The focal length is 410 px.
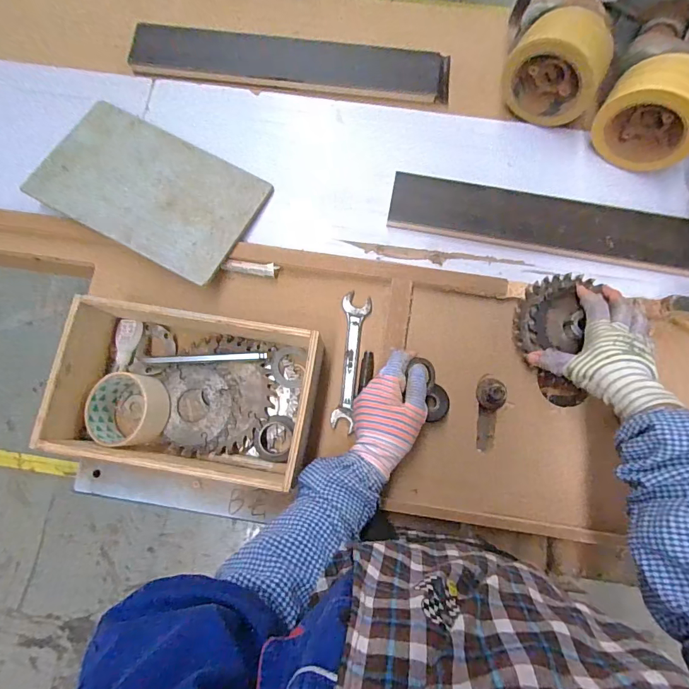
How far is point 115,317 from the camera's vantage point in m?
0.516

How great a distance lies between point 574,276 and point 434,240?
0.183 meters

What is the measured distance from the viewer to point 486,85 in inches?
25.35

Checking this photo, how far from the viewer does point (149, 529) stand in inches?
49.48

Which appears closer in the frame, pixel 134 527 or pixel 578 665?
pixel 578 665

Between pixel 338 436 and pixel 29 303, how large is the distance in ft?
4.305

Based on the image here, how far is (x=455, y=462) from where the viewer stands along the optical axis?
49.9 cm

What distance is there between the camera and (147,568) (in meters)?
1.222

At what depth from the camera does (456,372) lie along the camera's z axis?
51.7cm

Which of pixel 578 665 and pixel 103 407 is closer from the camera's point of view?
pixel 578 665

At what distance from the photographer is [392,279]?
51.3 cm

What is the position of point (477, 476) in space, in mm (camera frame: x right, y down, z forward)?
(162, 161, 495)

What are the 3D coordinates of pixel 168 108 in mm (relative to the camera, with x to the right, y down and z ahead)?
(-246, -329, 567)

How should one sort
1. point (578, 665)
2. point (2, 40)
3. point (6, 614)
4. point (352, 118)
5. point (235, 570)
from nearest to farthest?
point (578, 665), point (235, 570), point (352, 118), point (2, 40), point (6, 614)

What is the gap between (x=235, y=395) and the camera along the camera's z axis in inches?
19.39

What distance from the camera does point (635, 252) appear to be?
52.3cm

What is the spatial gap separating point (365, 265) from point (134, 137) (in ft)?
1.171

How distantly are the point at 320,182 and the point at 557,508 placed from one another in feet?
1.680

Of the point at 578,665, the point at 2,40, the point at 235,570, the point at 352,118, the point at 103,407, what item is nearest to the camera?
the point at 578,665

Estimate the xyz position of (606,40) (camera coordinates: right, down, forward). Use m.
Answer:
(0.311, -0.361, 0.483)

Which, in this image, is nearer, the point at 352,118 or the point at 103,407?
the point at 103,407

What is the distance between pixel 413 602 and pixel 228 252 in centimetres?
43.6

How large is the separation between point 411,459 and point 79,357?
407 mm
